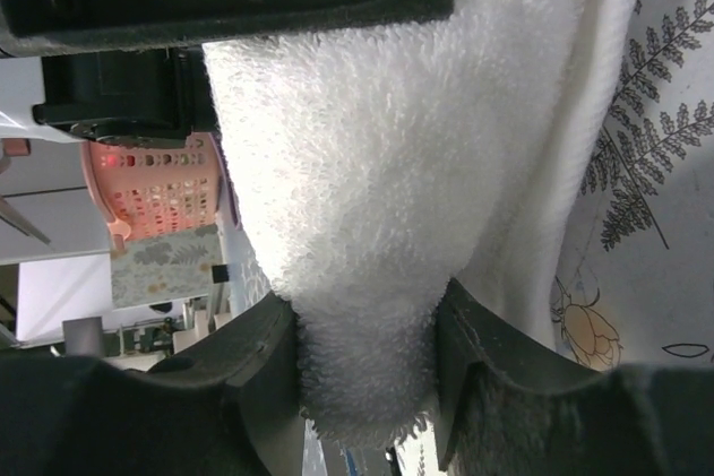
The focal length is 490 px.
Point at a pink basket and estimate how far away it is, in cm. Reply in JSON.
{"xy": [153, 187], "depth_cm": 69.9}
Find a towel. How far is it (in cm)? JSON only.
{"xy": [405, 128], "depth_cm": 9.7}
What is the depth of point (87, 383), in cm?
3.5
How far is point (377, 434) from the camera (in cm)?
12.0
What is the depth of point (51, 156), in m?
2.26
